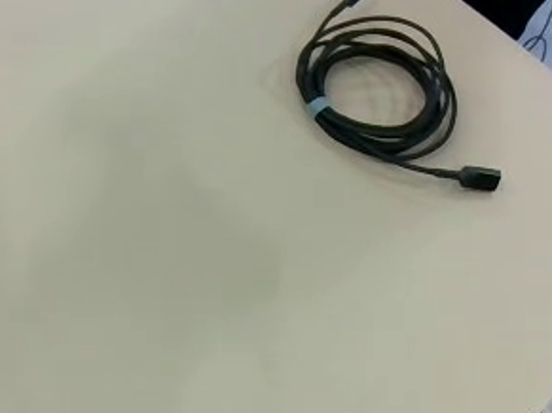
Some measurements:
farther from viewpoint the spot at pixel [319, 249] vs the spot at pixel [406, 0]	the spot at pixel [406, 0]
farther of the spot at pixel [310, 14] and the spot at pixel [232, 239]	the spot at pixel [310, 14]
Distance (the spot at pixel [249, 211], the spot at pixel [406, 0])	28.5 cm
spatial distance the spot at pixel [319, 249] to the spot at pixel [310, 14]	24.0 cm
